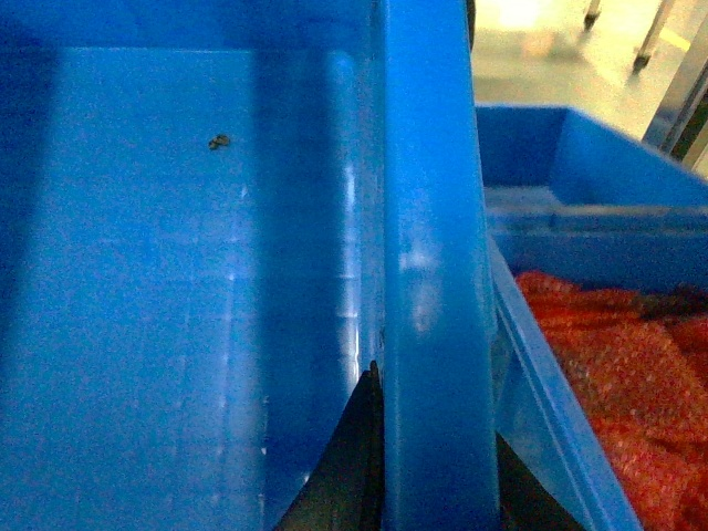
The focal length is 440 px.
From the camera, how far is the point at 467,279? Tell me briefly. Looking through the camera, the point at 467,279 is about 6.8cm away.
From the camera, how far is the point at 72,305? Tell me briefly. Looking through the camera, the point at 72,305 is about 22.9cm away.
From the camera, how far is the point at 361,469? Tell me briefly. Looking through the camera, the point at 361,469 is about 6.5cm away.
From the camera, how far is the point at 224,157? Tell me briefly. Looking through the camera, the point at 224,157 is about 25.3cm away.
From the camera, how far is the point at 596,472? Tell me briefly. Looking through the camera, the point at 596,472 is about 23.5cm away.
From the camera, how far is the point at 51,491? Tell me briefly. Looking through the camera, the point at 51,491 is about 19.7cm away.
